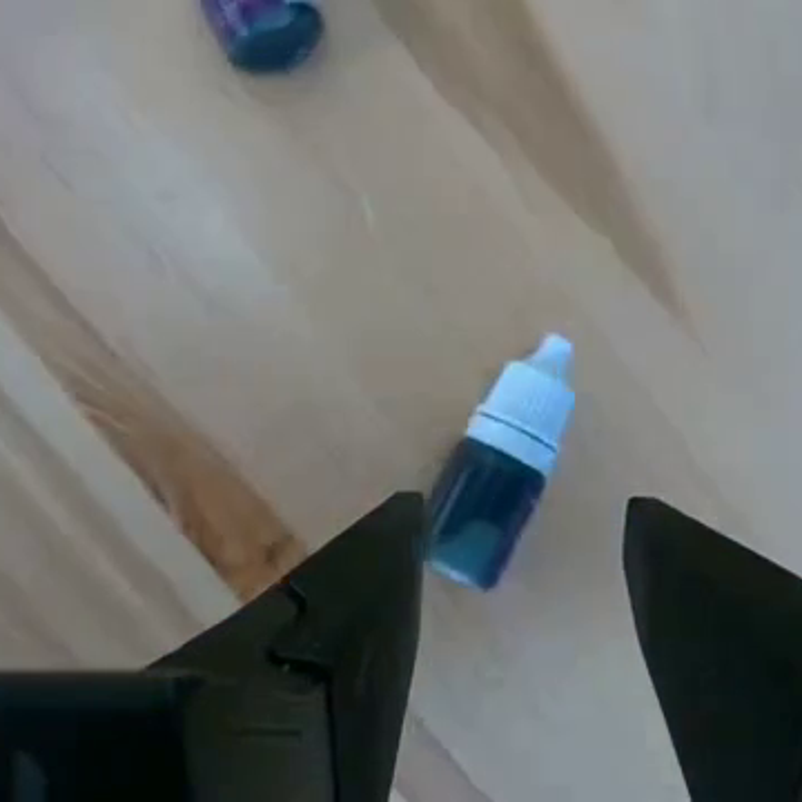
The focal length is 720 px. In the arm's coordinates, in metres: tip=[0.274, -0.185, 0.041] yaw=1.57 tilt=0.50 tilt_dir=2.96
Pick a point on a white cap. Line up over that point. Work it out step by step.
White cap: pixel (526, 404)
Going straight down, the gripper lands at: (508, 529)
Gap right in the image ≈ 0.004 m
Gap up in the image ≈ 0.025 m
Image right, in the arm's axes = (cos(yaw), sin(yaw)) = (cos(1.57), sin(1.57)) = (0.001, 1.000)
Image up, in the arm's axes = (-sin(yaw), cos(yaw)) = (-1.000, 0.001)
Move = gap right * image right + gap up * image up = 0.004 * (0.001, 1.000) + 0.025 * (-1.000, 0.001) = (-0.025, 0.004) m
Goal = tip + move = (0.274, -0.185) + (-0.025, 0.004) = (0.249, -0.181) m
Length of the move = sqrt((-0.025)^2 + 0.004^2) = 0.025 m
Lined up before the move (within 0.02 m)? 0.025 >= 0.02, so no
